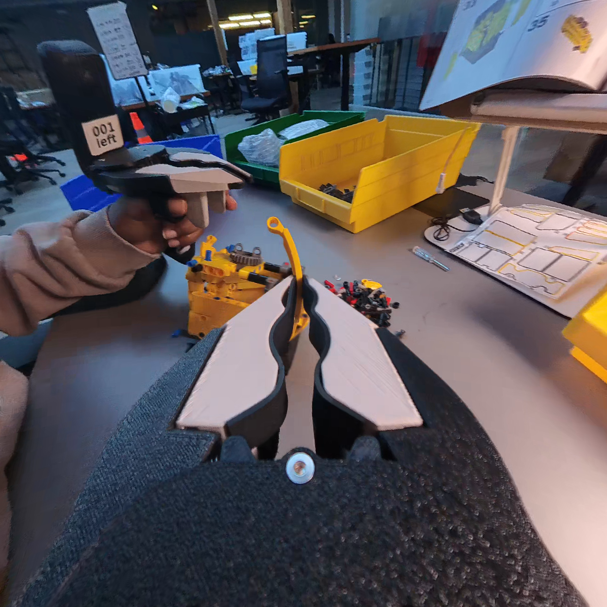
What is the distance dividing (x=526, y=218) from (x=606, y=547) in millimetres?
349

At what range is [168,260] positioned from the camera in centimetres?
41.9

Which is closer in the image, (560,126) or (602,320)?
(602,320)

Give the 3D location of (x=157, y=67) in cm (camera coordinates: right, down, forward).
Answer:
(-218.1, -352.6, 379.9)

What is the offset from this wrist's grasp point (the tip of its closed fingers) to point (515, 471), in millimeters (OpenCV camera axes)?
(143, 128, 19)

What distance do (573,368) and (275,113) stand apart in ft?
14.595

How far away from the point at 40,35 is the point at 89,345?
6841mm

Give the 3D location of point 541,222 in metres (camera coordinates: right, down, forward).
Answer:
(0.314, -0.107, 0.336)

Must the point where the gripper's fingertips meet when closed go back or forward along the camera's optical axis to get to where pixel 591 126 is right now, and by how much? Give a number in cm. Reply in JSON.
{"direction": "forward", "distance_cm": 6.2}

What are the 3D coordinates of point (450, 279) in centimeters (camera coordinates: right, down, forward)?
(18.1, -3.0, 31.3)

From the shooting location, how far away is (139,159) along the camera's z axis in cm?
25.0

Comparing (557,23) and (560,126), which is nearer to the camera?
(557,23)

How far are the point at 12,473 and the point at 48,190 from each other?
4557 mm

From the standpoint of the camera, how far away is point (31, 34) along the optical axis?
4102mm

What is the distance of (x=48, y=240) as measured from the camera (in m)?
0.285

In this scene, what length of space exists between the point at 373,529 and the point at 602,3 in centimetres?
35.3

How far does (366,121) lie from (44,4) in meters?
6.923

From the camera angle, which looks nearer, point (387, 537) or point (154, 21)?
point (387, 537)

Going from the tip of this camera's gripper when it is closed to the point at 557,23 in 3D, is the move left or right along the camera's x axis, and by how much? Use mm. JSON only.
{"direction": "right", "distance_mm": 197}

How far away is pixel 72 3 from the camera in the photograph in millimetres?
4098

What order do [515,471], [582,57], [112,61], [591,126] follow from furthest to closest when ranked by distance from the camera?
[112,61] > [591,126] > [582,57] > [515,471]

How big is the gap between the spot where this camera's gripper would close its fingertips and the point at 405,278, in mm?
214

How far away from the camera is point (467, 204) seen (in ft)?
1.453

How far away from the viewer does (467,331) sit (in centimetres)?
25.6

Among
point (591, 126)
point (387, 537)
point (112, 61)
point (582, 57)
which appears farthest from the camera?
point (112, 61)

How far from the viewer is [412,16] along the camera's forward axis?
375.3cm

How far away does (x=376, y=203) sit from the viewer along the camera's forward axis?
0.393 m
